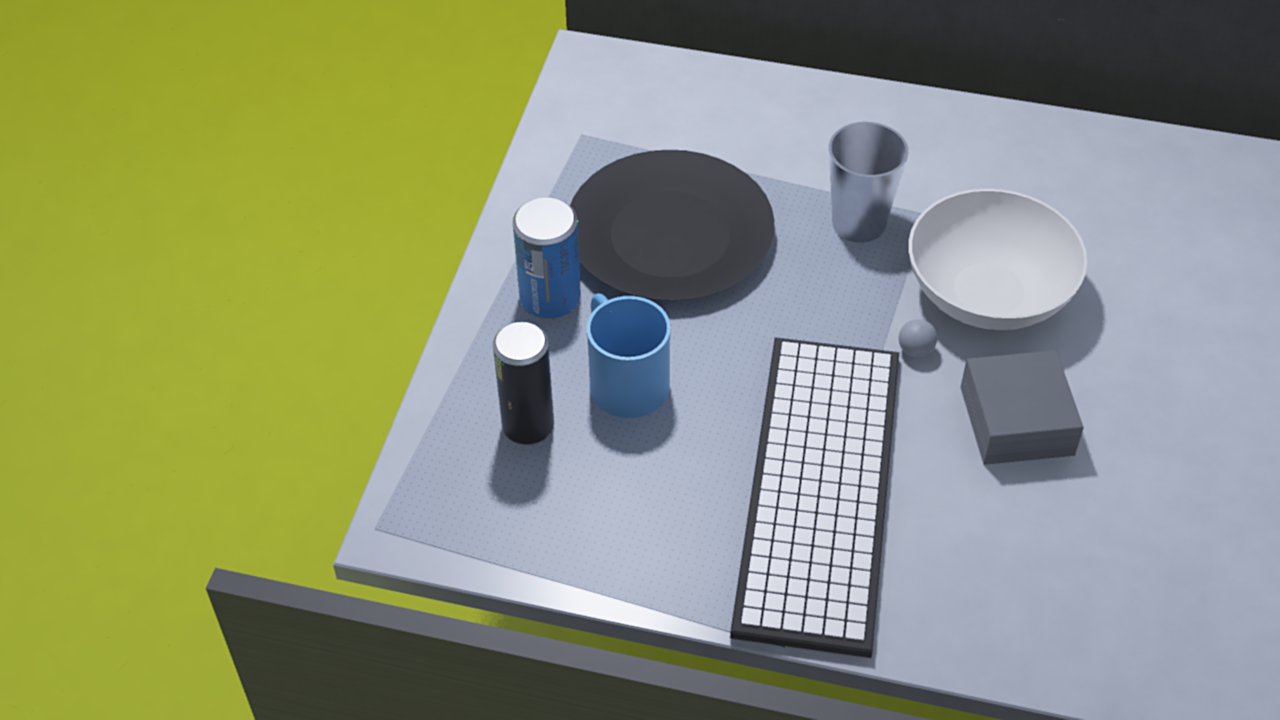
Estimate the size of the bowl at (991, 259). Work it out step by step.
Physical size ≈ 18.3 cm
Edges: (910, 259), (1086, 259)
Apparent size = 1086 - 910 = 176 px
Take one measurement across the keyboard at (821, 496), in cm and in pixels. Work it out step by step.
Physical size ≈ 12.9 cm
Edges: (752, 488), (885, 505)
Apparent size = √((885 - 752)² + (505 - 488)²) = 134 px
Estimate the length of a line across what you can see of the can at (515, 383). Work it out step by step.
Physical size ≈ 5.1 cm
Edges: (497, 385), (550, 381)
Apparent size = √((550 - 497)² + (385 - 381)²) = 53 px
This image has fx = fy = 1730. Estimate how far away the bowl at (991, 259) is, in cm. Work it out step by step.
Distance = focal length × physical size / apparent size = 1730 × 18.3 / 176 = 179.9 cm
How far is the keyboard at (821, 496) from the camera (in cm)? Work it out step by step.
Distance = focal length × physical size / apparent size = 1730 × 12.9 / 134 = 166.5 cm
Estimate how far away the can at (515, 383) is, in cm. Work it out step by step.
Distance = focal length × physical size / apparent size = 1730 × 5.1 / 53 = 166.5 cm
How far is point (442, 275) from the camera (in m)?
2.938
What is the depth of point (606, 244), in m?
1.896
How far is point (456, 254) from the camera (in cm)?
296.8
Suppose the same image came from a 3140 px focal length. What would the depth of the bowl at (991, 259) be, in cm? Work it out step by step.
Distance = focal length × physical size / apparent size = 3140 × 18.3 / 176 = 326.5 cm
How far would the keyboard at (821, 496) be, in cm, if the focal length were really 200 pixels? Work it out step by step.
Distance = focal length × physical size / apparent size = 200 × 12.9 / 134 = 19.3 cm
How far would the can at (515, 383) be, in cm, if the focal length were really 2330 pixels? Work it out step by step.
Distance = focal length × physical size / apparent size = 2330 × 5.1 / 53 = 224.2 cm
